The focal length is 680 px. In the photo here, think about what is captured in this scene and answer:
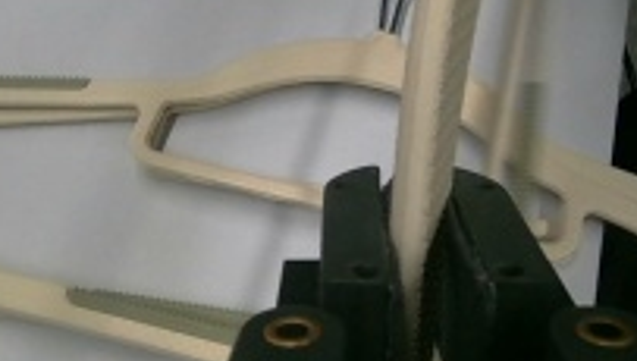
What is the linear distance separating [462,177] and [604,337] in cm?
4.1

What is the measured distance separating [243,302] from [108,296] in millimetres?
43

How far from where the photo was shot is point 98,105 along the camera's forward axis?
0.25m

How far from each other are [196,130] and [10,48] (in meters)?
0.08

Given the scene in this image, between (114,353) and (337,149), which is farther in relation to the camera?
(337,149)

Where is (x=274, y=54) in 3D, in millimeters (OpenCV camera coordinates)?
(-16, -47, 257)

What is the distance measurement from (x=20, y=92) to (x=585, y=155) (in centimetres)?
20.4

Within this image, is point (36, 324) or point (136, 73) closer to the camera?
point (36, 324)

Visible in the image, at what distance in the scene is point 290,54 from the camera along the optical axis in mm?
257

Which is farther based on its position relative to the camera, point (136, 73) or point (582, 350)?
point (136, 73)

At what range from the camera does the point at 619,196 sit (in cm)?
23.0

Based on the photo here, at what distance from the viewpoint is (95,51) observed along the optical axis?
263 mm

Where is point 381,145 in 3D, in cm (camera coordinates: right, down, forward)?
(2.3, -1.2, 24.3)

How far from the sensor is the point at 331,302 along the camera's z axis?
0.256 ft

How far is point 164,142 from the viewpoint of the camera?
245mm

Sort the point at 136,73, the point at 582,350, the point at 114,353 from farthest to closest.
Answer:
the point at 136,73, the point at 114,353, the point at 582,350

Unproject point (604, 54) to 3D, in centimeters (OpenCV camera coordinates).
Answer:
(11.1, -4.9, 26.1)

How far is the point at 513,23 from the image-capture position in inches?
10.53

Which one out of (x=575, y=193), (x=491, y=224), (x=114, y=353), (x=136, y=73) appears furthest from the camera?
(x=136, y=73)

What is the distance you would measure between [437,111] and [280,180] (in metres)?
0.15

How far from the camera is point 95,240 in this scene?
8.99 inches

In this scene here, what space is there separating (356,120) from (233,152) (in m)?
0.05

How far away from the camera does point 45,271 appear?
22.3 centimetres
